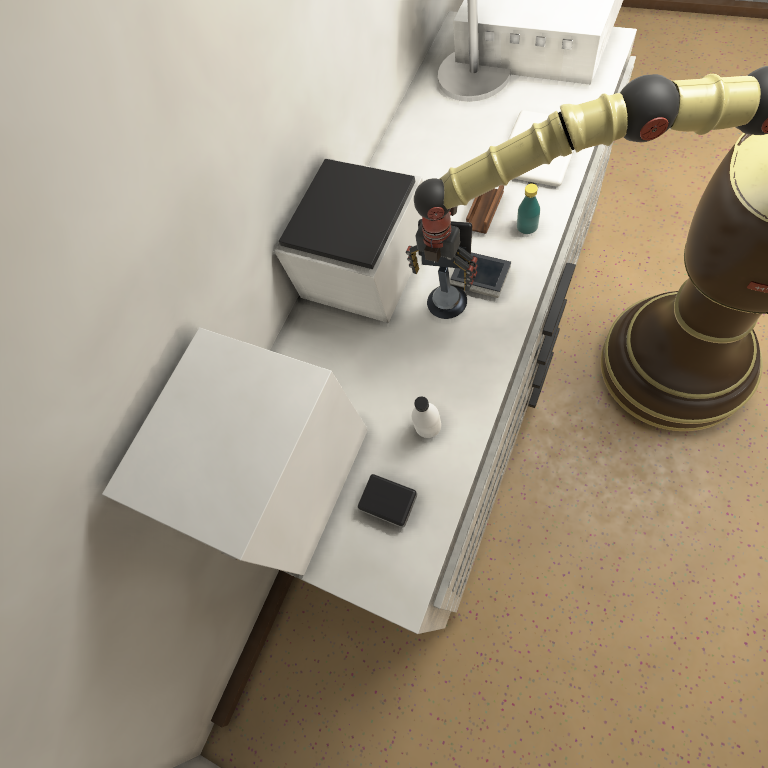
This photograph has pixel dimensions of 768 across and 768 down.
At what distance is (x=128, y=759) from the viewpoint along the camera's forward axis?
1483mm

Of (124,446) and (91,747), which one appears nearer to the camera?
(124,446)

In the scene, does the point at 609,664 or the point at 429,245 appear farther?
the point at 609,664

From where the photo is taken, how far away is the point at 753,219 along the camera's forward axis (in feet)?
3.949

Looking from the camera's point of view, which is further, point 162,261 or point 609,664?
point 609,664

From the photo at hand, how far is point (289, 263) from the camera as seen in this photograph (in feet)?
4.593

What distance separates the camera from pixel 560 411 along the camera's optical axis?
2177mm

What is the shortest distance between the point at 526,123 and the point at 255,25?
0.897 meters

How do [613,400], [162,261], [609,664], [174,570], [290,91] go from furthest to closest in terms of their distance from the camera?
1. [613,400]
2. [609,664]
3. [174,570]
4. [290,91]
5. [162,261]

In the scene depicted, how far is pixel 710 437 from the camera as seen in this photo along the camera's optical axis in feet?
6.690

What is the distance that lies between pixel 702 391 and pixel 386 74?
4.892 ft

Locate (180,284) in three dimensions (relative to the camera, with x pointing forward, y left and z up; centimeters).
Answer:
(111.5, 41.9, 20.5)

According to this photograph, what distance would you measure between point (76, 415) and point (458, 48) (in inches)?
63.49

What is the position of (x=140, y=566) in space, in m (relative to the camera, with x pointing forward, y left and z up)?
(1.274, 0.573, -0.429)

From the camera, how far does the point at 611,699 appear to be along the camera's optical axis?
1771 millimetres

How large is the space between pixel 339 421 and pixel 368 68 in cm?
105.9

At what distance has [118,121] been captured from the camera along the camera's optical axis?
873 millimetres

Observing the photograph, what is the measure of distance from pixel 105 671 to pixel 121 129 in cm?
117.9

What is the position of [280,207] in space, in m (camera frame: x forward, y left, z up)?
(1.360, 0.260, 0.443)

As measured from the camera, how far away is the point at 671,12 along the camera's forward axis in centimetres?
293.9

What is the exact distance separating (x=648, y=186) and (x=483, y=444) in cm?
189.8

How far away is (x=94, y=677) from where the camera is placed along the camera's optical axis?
124.1 cm

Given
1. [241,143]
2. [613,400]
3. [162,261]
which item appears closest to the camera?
[162,261]
